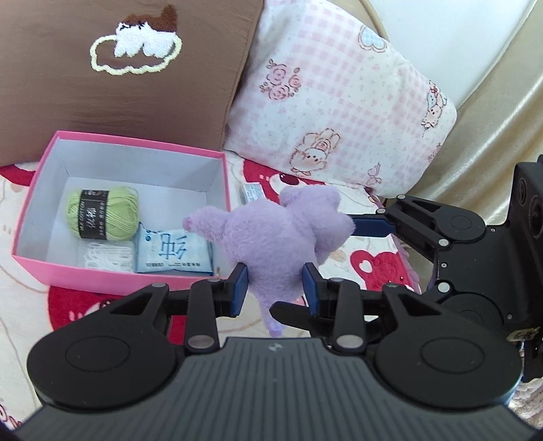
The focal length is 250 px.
Find the distance between the surface at (329, 81) and the camera. Measure in cm. 43.6cm
Need depth of the surface at (384, 259) from the camera. Measure in cm. 56.7cm
Compared with the surface at (316, 192), is the surface at (276, 224) farther from the camera? Answer yes or no. no
